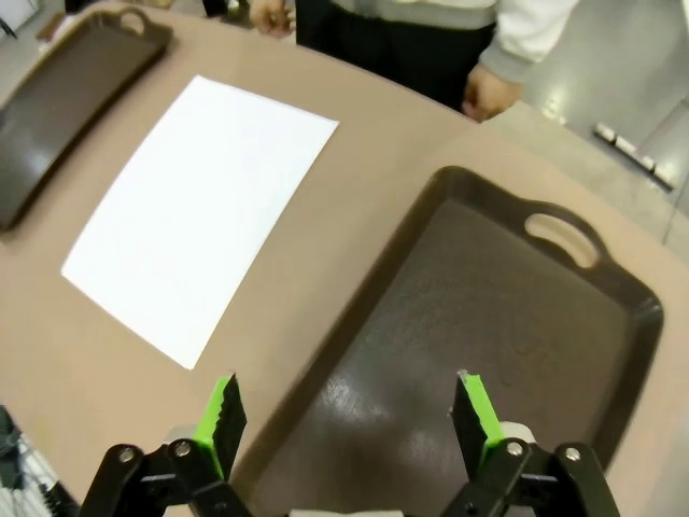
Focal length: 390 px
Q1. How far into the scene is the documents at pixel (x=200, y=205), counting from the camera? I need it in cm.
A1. About 38.1cm

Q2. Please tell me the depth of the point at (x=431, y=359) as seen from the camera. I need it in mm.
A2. About 324mm

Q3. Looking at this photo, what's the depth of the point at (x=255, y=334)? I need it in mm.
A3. About 341mm

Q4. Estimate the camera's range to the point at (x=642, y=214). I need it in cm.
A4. About 137.2cm

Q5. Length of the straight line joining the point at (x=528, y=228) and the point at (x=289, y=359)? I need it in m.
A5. About 0.259m

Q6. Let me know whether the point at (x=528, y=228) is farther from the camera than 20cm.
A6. Yes

